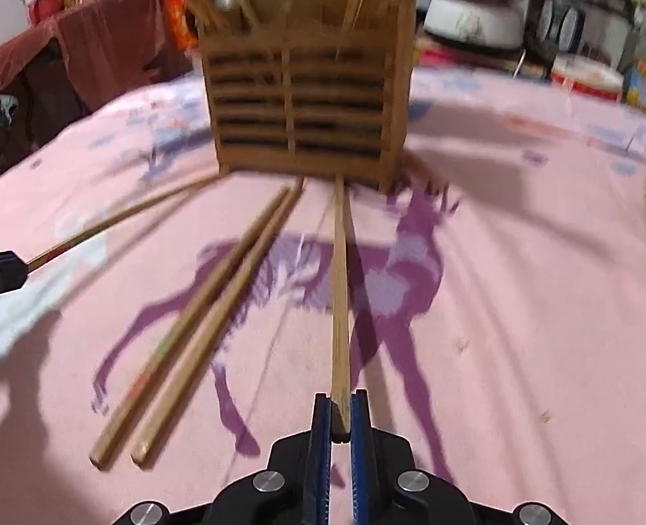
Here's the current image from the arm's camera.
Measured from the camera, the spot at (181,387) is 15.4 centimetres away.
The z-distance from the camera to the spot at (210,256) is 22.4 centimetres.
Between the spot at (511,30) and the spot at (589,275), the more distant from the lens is the spot at (511,30).
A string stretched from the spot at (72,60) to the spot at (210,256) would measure 168.6 centimetres.
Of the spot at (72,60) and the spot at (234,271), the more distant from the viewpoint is the spot at (72,60).
